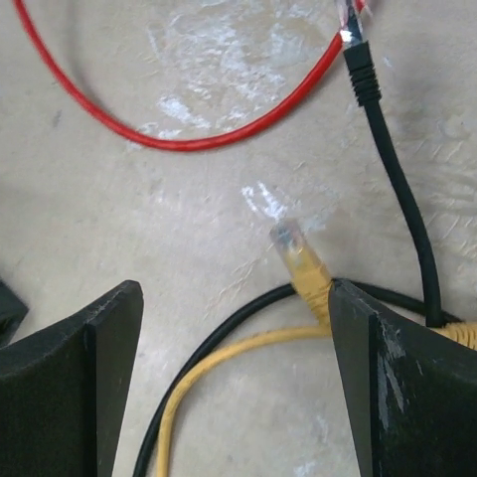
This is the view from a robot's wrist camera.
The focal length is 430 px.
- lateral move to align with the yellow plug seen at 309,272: 2.9 cm right.
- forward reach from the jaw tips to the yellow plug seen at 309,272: 2.5 cm.
